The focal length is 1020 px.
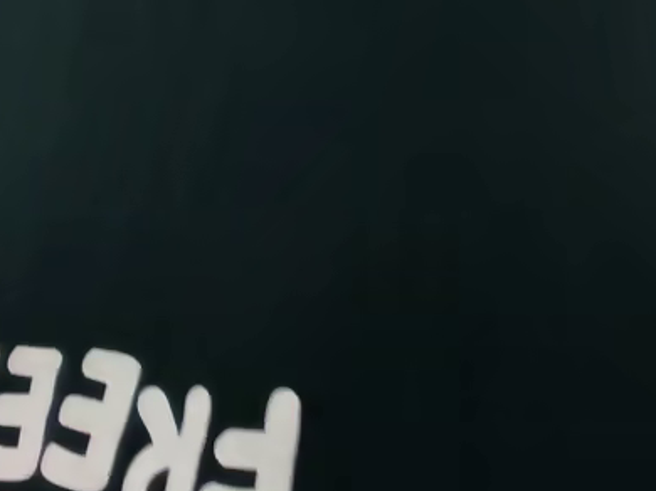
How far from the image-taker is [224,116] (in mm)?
404

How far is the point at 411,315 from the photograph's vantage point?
33.0 cm

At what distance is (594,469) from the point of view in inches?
11.17

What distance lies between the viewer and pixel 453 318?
323mm

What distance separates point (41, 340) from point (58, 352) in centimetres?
1.2

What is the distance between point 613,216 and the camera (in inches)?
12.23

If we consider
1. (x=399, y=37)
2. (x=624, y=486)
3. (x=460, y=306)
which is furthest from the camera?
(x=399, y=37)

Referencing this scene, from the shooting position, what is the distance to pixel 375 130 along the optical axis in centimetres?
36.5

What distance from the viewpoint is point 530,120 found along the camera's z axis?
1.105ft

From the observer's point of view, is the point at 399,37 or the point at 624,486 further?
the point at 399,37

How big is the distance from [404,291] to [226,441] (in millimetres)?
80

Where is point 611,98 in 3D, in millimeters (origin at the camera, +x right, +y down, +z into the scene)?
(87, -45, 326)

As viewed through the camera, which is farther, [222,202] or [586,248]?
[222,202]

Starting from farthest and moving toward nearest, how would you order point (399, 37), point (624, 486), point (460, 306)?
point (399, 37)
point (460, 306)
point (624, 486)

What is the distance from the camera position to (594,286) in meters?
0.305

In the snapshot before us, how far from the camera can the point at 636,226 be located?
12.06 inches

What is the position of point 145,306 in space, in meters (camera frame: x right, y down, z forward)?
(-0.070, 0.024, 0.388)

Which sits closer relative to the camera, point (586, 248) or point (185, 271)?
point (586, 248)

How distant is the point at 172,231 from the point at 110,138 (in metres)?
0.063

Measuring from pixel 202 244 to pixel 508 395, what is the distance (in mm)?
137

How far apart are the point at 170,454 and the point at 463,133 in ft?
0.492

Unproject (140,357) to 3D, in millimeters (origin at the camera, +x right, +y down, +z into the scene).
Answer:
(-71, 42, 379)

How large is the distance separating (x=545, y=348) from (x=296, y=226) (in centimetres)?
10.4
